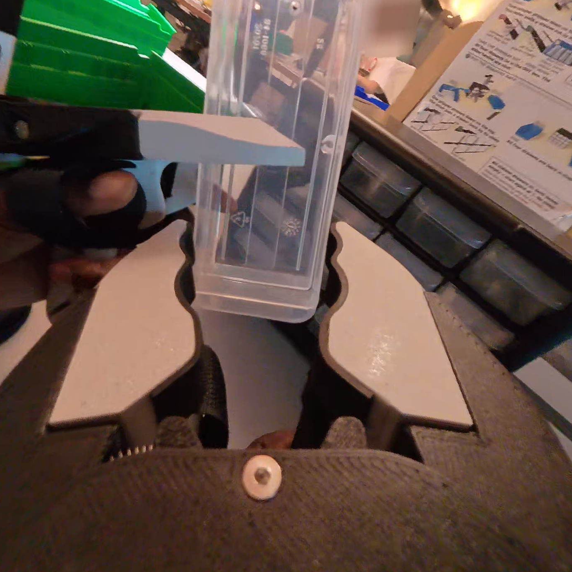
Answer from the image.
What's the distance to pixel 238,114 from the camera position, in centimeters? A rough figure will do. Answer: 12 cm or so.
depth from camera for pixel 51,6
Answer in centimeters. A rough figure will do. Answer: That's 51 cm.
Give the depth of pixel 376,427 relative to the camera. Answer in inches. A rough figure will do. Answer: About 3 in.
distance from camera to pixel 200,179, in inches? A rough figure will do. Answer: Roughly 5 in from the viewpoint.
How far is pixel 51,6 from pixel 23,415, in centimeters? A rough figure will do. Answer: It comes to 79 cm.
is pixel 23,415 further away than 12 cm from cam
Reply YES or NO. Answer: NO.
